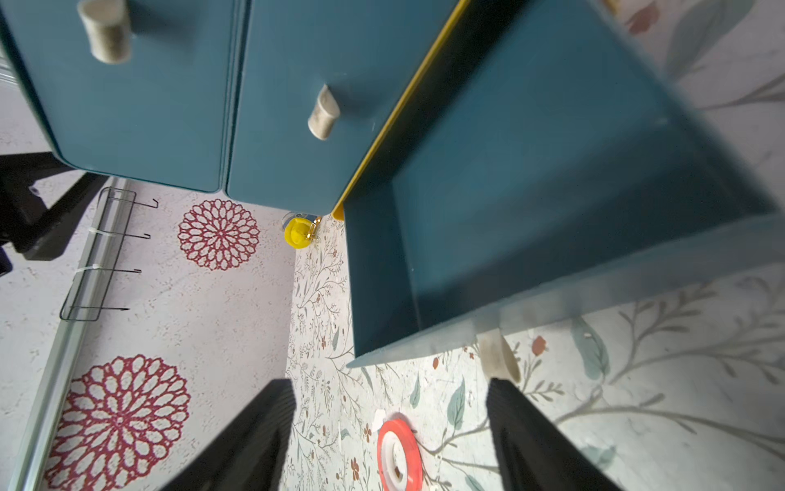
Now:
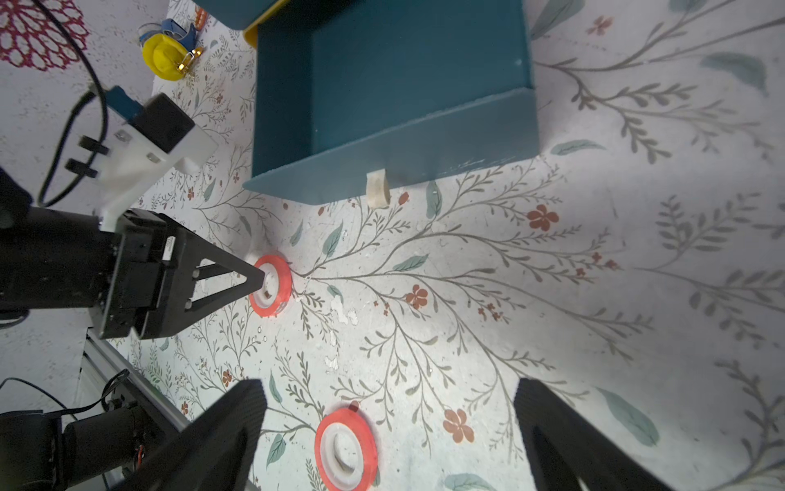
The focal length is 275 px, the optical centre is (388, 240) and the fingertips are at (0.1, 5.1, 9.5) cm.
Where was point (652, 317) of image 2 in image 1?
out of view
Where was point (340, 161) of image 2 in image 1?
[443, 333]
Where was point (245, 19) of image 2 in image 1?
[332, 203]
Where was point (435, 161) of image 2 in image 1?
[578, 303]
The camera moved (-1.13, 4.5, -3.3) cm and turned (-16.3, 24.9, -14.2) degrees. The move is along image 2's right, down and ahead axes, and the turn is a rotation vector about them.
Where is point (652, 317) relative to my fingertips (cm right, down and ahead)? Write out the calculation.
In image 1: out of view, so can't triangulate
Depth ≈ 12.8 cm
Right of the camera ≈ 12.3 cm
Down from the camera ≈ 3.4 cm
Offset = (right, down, depth) − fingertips = (12.3, 3.4, 12.8) − (0.1, 5.1, 9.5) = (12.2, -1.7, 3.3) cm
Between the fingers? no
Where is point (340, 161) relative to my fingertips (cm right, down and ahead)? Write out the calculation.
In image 1: (443, 333)
Lens distortion: small, but non-square pixels can throw off triangulation
Depth ≈ 16.5 cm
Right of the camera ≈ -2.9 cm
Down from the camera ≈ -4.4 cm
Offset = (right, down, depth) − fingertips = (-2.9, -4.4, 16.5) − (0.1, 5.1, 9.5) = (-3.0, -9.5, 7.0) cm
Between the fingers? no
